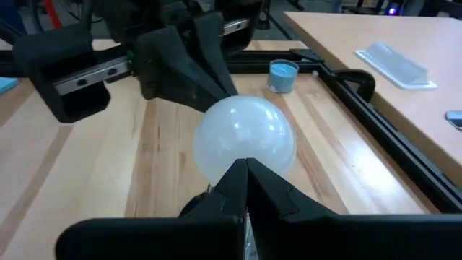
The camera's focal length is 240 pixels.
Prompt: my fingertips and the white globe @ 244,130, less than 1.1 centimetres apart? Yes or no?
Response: no

